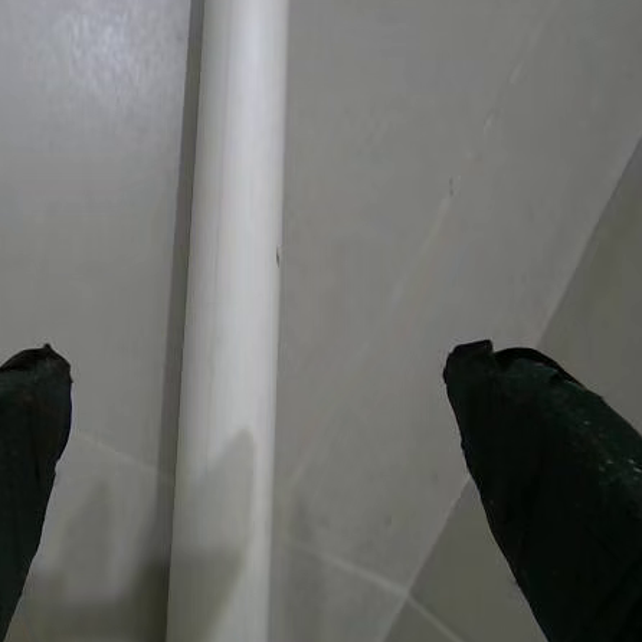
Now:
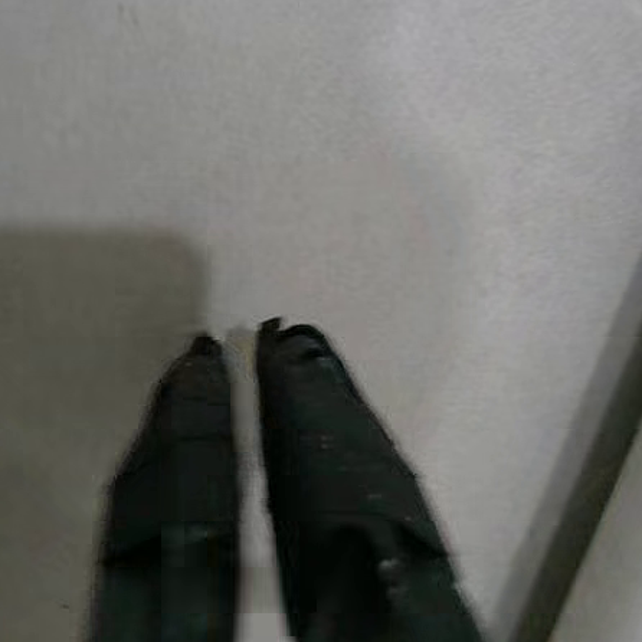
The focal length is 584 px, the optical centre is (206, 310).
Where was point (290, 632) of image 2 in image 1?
on the gripper
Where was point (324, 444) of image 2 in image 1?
on the gripper
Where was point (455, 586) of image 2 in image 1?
on the gripper
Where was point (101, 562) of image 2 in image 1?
on the gripper
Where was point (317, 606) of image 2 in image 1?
on the gripper
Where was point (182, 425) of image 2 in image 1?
on the gripper
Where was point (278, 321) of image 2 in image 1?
on the gripper
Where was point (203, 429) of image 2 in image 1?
on the gripper
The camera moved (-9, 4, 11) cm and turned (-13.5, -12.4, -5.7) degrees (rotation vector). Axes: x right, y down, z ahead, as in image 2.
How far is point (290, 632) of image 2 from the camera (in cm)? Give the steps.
In image 1: it moves with the camera, so can't triangulate
Estimated depth ≈ 6.5 cm
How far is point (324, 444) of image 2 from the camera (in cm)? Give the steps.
In image 1: it moves with the camera, so can't triangulate
Estimated depth ≈ 6.8 cm
